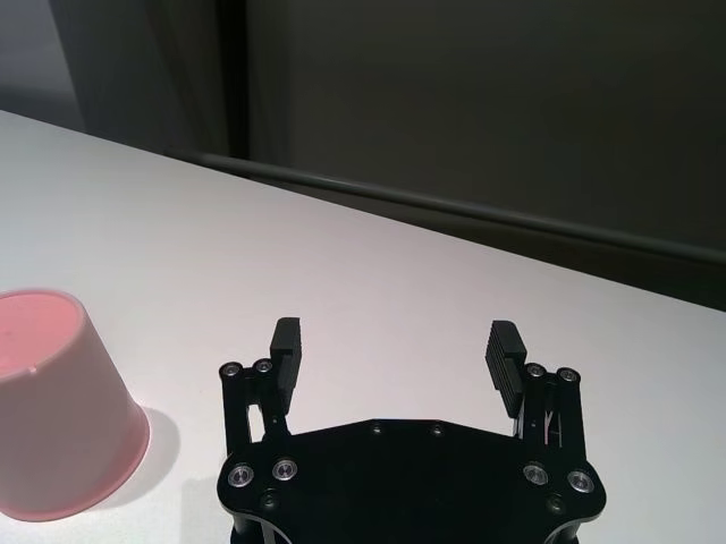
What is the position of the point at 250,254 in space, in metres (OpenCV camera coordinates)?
(-0.094, -0.018, 0.363)

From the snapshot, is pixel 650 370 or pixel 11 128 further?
pixel 11 128

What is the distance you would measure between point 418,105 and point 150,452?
749mm

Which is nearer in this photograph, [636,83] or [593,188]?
[636,83]

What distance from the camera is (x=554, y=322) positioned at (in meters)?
0.331

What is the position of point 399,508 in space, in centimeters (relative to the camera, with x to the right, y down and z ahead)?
(0.7, 5.0, 9.6)

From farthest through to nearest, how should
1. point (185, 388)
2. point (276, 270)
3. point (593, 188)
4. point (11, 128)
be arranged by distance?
point (593, 188), point (11, 128), point (276, 270), point (185, 388)

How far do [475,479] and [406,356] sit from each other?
19.0 centimetres

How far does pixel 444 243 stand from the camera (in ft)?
1.320

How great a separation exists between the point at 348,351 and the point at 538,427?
170mm

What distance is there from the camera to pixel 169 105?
75.4cm

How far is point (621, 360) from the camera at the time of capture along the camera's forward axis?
1.003 feet

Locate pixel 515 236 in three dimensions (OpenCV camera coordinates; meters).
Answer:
(0.282, -0.077, 0.841)

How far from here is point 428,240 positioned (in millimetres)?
403

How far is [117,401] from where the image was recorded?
0.197 m

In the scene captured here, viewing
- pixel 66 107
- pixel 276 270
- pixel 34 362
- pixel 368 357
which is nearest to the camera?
pixel 34 362

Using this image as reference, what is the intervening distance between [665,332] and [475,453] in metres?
0.301

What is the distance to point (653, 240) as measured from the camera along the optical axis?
26.83 inches

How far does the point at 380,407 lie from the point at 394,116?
698 mm

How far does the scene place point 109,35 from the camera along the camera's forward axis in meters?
0.593

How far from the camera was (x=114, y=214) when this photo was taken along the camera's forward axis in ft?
1.276

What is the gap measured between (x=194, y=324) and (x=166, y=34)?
24.28 inches

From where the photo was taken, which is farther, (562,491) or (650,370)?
(650,370)
